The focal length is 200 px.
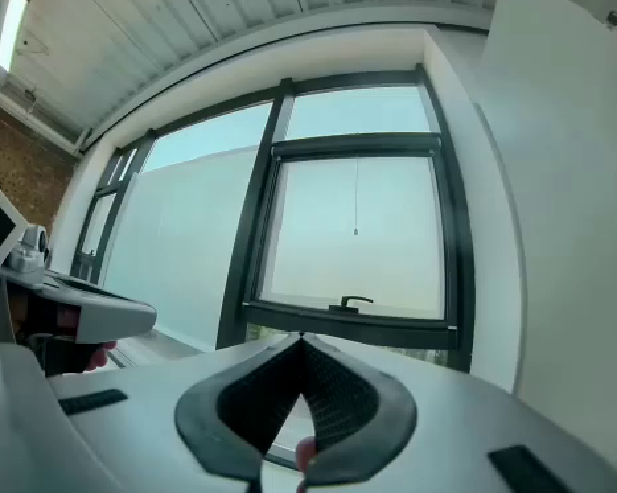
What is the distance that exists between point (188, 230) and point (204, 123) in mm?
1065

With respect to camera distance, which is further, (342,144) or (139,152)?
(139,152)

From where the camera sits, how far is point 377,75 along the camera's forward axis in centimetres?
105.1

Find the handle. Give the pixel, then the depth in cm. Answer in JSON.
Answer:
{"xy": [350, 302], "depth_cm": 77.3}

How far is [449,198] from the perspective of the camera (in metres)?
0.701

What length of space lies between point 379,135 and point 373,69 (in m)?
0.684

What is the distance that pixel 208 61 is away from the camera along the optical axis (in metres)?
1.068

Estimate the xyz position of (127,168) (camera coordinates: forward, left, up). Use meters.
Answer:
(1.560, 1.911, 0.808)

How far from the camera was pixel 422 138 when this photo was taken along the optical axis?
782mm

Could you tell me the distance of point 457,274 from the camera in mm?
624

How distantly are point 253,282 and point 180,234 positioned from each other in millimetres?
679

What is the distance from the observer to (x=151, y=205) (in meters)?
1.315

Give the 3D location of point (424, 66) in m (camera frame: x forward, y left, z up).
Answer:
(0.875, -0.742, 1.112)

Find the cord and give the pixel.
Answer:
[356, 193]

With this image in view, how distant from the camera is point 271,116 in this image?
3.441 feet

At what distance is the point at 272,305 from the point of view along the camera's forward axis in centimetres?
79.2

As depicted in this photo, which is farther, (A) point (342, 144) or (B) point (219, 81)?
(B) point (219, 81)

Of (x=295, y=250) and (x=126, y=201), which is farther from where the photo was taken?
(x=126, y=201)

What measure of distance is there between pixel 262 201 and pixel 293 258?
1.035 ft
